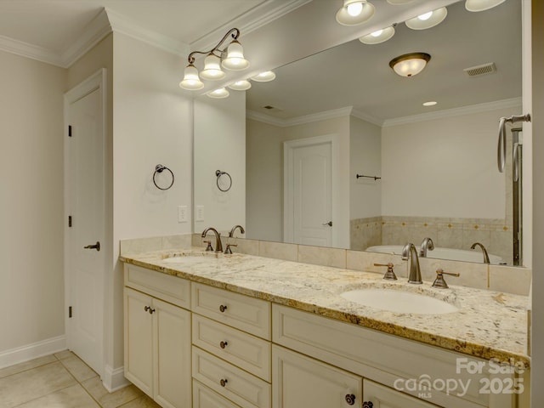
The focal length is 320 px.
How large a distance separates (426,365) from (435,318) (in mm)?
154

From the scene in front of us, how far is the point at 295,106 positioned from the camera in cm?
204

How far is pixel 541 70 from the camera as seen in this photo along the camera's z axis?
0.64 m

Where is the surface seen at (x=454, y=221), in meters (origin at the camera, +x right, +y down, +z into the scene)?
(0.83, 0.08, 1.44)

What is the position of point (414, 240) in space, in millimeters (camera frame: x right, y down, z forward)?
(690, 179, 1542)

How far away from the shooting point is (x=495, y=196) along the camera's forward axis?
1.32m

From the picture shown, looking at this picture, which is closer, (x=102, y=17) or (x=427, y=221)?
(x=427, y=221)

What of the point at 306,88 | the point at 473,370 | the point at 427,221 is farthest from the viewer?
the point at 306,88

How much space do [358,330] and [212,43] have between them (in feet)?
7.17

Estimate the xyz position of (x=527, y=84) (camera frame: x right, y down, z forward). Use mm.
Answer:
(857, -401, 1067)

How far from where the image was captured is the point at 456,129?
56.6 inches

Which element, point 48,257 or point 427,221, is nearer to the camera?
point 427,221

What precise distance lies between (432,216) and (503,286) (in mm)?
394

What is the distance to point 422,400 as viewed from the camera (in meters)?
0.89

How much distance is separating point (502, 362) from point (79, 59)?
316 centimetres

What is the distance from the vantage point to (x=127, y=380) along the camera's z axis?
2188 mm

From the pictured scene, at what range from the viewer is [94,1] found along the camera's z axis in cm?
196

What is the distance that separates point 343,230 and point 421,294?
0.58m

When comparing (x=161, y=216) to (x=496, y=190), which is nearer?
(x=496, y=190)

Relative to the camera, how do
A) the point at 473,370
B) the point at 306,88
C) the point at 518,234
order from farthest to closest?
the point at 306,88, the point at 518,234, the point at 473,370

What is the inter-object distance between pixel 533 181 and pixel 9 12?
2915mm

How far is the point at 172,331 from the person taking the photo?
5.71ft

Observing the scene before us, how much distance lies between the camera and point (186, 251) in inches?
92.4
